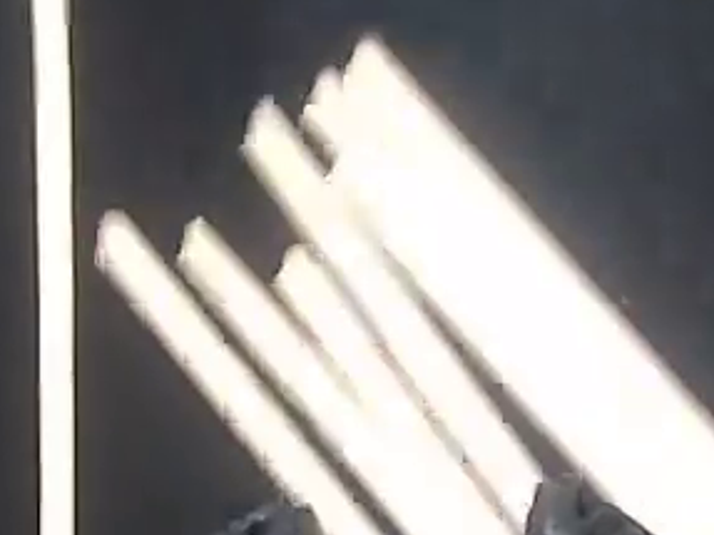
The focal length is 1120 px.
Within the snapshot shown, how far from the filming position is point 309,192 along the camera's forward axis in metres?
0.217

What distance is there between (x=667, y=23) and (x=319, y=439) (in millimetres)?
103

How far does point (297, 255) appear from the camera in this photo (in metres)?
0.216

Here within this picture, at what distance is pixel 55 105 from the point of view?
0.726 feet

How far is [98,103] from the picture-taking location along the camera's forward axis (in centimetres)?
22.0

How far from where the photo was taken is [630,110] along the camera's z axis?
0.215 meters

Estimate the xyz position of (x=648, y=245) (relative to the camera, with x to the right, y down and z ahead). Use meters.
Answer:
(0.056, -0.004, 0.213)

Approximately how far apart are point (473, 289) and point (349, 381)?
0.097 ft

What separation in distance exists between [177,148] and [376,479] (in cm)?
7.3

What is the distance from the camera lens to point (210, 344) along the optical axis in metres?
0.215

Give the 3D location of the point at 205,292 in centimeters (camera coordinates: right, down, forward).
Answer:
(-2.9, 0.5, 21.6)

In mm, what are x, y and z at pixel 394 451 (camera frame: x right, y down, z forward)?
(7, 35, 212)

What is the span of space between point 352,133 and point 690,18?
6.8 centimetres

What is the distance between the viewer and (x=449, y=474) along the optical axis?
0.695 feet

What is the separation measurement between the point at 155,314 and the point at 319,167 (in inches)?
1.64

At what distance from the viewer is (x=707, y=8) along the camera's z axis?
0.214 metres

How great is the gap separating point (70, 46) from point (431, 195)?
7.3 cm

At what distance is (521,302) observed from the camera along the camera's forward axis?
0.214 m
